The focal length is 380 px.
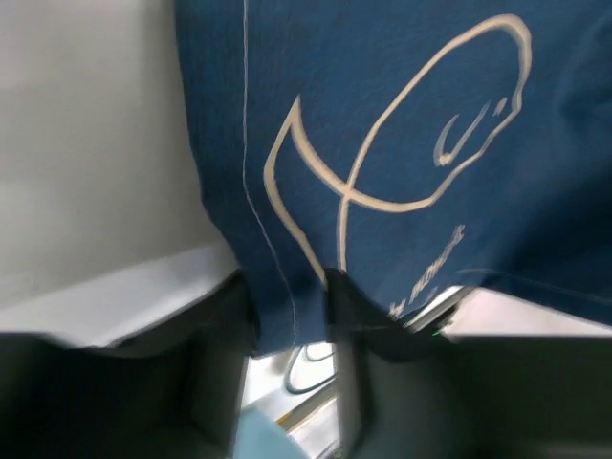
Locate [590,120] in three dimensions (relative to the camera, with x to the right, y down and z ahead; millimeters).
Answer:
(219, -86, 286)

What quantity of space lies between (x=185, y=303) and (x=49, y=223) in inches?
2.81

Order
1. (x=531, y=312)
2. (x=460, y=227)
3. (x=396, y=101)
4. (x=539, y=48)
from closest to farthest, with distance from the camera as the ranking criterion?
(x=396, y=101) → (x=539, y=48) → (x=460, y=227) → (x=531, y=312)

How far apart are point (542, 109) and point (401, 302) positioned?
6.83 inches

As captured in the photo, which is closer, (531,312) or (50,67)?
(50,67)

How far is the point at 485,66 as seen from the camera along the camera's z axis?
0.197 metres

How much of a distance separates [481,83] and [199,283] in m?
0.181

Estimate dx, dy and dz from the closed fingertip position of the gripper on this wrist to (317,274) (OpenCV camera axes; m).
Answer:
(0.011, 0.001, 0.006)

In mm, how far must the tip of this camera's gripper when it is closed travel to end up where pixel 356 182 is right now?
59

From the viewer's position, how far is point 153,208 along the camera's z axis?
0.118 m

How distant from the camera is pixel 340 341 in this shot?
9.7 cm

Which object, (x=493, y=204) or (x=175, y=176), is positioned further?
(x=493, y=204)

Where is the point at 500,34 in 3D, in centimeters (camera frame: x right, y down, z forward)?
(9.9, -10.0, 18.8)

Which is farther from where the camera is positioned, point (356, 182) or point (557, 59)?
point (557, 59)

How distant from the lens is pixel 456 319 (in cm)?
78.0

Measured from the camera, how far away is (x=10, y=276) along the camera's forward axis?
10.1cm

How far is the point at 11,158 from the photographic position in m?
0.084

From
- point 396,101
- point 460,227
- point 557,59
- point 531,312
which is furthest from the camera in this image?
point 531,312

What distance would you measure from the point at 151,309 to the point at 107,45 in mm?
99

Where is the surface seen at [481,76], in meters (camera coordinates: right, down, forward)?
(0.095, -0.084, 0.201)

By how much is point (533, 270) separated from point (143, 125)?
35.7 cm

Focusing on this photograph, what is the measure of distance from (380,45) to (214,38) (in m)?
0.069

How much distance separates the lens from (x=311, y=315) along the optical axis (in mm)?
155

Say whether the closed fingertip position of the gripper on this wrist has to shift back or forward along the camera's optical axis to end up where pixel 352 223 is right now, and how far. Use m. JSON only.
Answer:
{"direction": "forward", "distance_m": 0.042}

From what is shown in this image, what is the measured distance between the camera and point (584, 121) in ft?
0.940

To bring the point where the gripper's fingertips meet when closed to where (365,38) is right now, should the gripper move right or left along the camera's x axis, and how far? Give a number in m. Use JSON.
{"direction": "right", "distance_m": 0.027}

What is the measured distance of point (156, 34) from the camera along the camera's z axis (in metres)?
0.087
